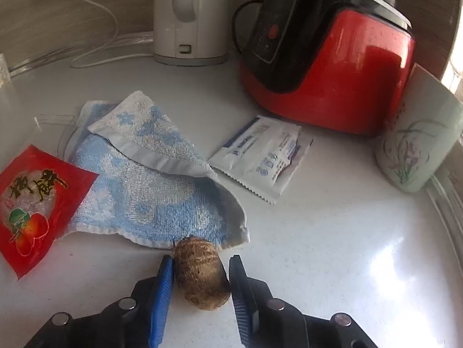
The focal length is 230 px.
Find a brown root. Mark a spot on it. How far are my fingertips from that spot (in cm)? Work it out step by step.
Where the fingertips would meet: at (202, 267), depth ≈ 12.9 cm
Brown root: at (200, 279), depth ≈ 10.9 cm
Forward = object depth - fingertip depth = 10.9 - 12.9 = -2.0 cm
Right of the fingertips ≈ -0.1 cm
Down from the fingertips ≈ 0.0 cm
Straight-line distance = √(forward² + right² + down²) = √((-2.0)² + (-0.1)² + 0.0²) = 2.0 cm
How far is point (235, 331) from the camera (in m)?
0.114
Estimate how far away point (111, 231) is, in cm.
13.6
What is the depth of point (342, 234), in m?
0.154
